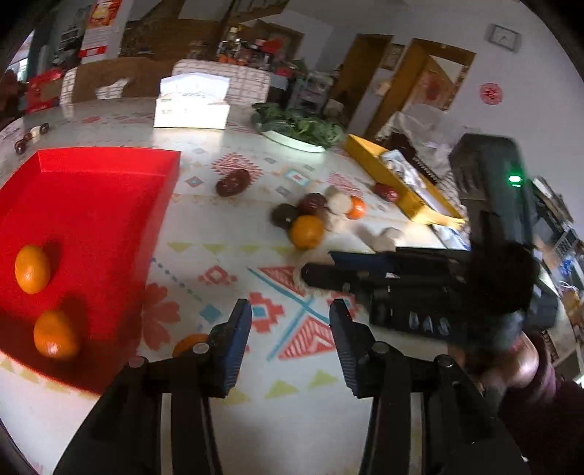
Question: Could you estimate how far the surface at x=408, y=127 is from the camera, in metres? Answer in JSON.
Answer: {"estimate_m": 1.434}

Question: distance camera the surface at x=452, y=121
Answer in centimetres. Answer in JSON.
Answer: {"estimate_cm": 125.6}

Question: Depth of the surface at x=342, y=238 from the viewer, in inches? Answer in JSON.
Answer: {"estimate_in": 10.1}

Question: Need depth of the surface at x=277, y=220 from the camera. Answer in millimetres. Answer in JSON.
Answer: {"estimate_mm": 214}

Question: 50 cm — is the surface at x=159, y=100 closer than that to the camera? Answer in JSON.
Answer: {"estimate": true}

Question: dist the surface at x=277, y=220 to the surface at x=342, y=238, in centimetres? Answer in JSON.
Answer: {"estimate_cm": 8.6}

